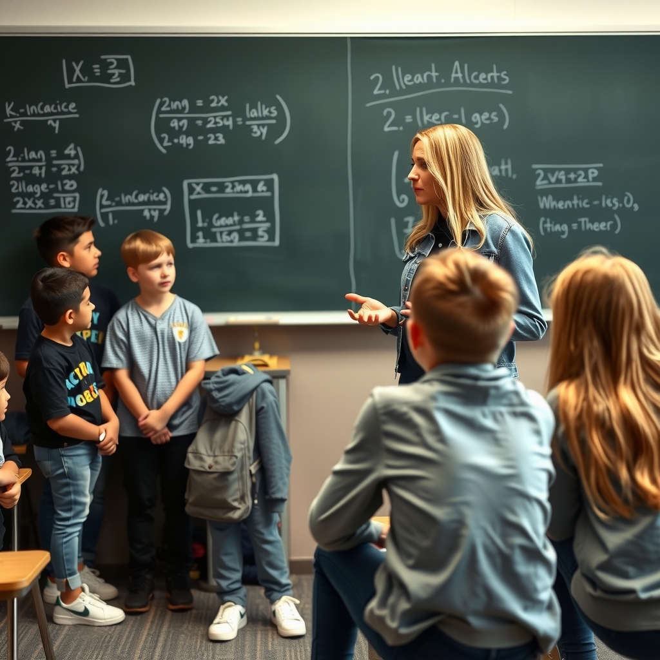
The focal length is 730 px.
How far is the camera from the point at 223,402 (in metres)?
2.80

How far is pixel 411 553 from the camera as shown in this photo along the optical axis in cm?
128

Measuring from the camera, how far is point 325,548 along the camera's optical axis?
151cm

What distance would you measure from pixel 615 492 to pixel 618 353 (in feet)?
0.88

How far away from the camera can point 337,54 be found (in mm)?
3186

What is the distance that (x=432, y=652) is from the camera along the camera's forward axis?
1.32 m

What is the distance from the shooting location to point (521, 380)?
3.37 m

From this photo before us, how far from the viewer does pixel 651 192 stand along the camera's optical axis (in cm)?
333

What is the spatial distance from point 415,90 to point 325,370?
1.31 m

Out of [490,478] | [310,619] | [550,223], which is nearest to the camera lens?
[490,478]

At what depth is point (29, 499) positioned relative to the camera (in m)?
3.22

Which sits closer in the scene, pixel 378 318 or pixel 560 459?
pixel 560 459

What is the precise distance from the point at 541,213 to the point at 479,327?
2218 mm

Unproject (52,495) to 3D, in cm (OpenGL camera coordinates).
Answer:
(-110, -66, -289)

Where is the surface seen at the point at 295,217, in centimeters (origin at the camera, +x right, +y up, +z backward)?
(-15, 50, -327)

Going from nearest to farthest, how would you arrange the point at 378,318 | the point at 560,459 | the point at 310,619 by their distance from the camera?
the point at 560,459 → the point at 378,318 → the point at 310,619

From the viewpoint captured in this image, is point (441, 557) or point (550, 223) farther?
point (550, 223)

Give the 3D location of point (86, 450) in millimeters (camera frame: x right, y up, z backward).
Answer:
(-927, -457, -2770)

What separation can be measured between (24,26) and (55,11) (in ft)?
0.47

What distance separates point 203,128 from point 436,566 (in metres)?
2.46

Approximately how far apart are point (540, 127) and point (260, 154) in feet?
4.13

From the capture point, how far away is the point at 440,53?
10.5 ft
